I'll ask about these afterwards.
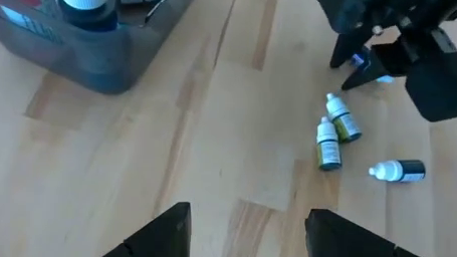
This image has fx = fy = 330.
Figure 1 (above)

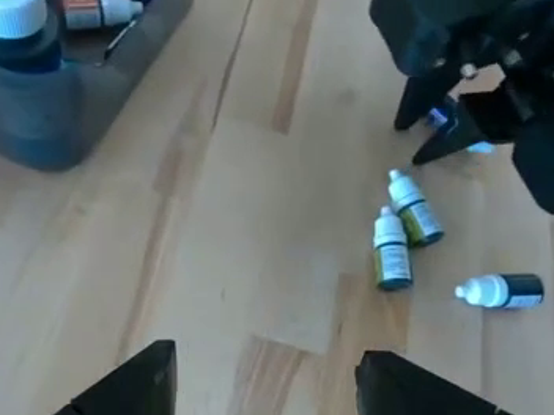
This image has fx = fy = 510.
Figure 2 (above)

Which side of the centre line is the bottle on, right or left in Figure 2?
right
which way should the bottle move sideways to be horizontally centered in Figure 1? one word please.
left
